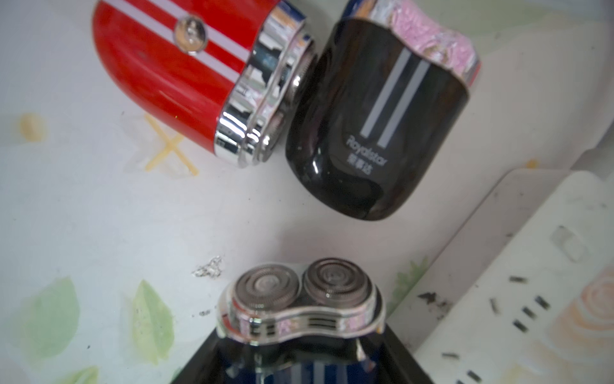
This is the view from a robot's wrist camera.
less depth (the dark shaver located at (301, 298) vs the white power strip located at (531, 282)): dark shaver
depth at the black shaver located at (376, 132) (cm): 7
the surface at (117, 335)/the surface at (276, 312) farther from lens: surface at (117, 335)
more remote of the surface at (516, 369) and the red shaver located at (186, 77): surface at (516, 369)
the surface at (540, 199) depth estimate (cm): 9
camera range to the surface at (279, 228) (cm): 11
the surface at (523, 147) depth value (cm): 11
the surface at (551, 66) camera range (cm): 10
